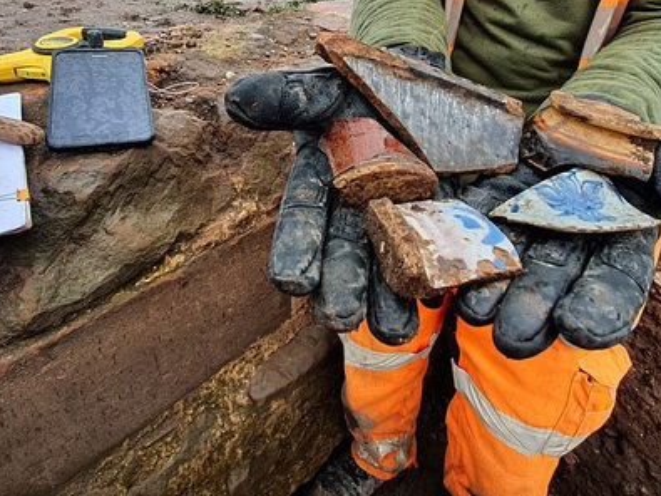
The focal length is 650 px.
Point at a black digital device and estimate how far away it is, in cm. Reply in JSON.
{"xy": [97, 99], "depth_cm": 58.9}
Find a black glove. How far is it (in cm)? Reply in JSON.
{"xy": [608, 262], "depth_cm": 40.9}
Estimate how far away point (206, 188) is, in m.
0.616
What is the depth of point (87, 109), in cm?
57.9
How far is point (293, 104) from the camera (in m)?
0.442
